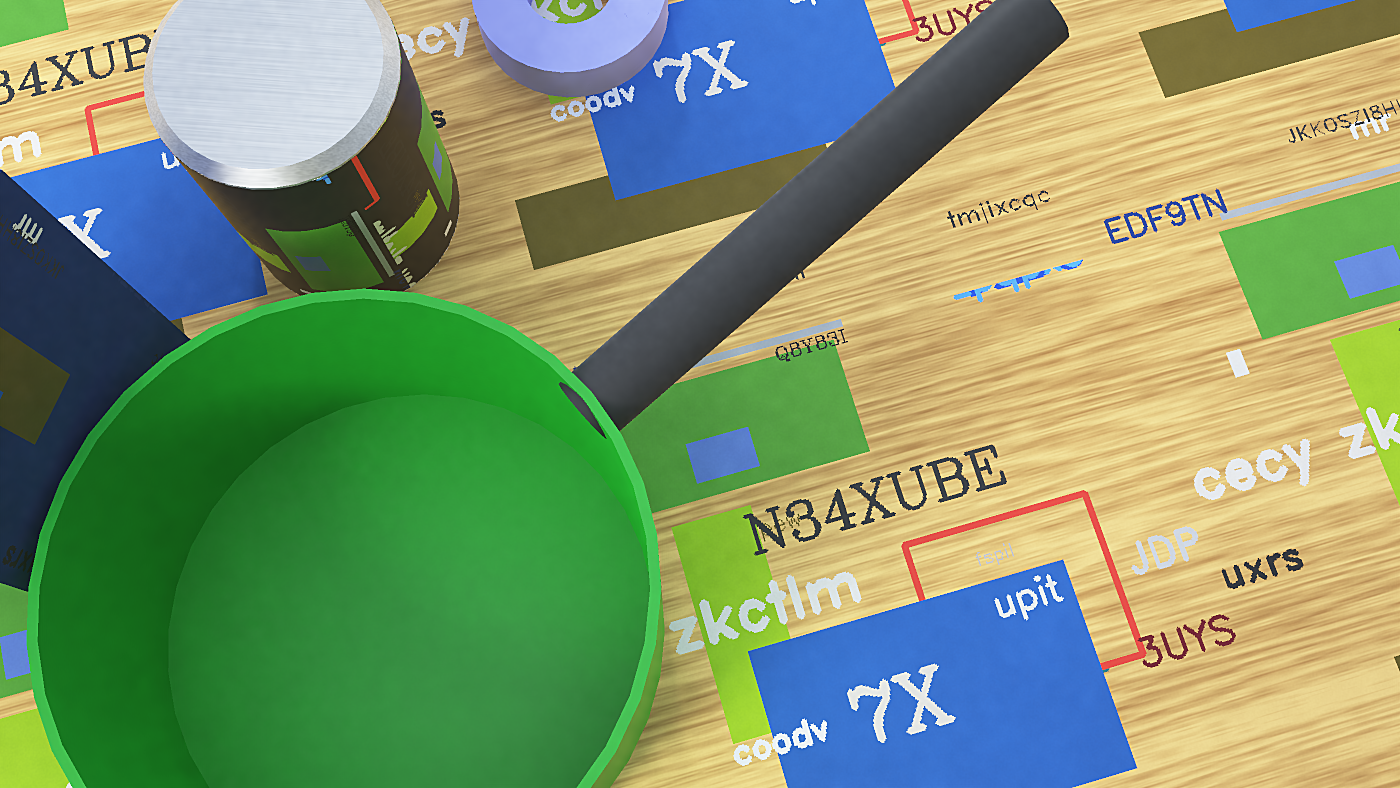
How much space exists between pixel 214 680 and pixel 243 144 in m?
0.177

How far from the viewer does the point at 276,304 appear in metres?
0.426

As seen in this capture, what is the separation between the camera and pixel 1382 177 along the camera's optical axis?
1.750 feet

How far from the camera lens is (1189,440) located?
509mm

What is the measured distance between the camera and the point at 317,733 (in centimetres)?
48.2

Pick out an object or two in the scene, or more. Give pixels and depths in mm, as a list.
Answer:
- pot (417, 511): 502 mm

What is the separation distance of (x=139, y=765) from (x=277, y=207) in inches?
6.53

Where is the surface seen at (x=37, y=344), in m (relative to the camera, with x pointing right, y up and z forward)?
(-0.169, 0.013, 0.384)

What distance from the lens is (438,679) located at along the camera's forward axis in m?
0.487

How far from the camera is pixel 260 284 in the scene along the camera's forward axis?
52.9 cm

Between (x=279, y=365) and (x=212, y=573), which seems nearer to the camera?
(x=279, y=365)

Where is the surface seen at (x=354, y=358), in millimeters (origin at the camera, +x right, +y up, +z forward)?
(-108, 11, 472)

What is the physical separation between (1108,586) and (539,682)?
0.189 m

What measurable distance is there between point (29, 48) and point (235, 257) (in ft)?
0.384

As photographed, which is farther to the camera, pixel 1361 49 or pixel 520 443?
pixel 1361 49

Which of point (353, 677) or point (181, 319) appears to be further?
point (181, 319)

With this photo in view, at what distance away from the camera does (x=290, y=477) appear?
50.5 cm

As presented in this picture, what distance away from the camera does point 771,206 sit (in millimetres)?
420
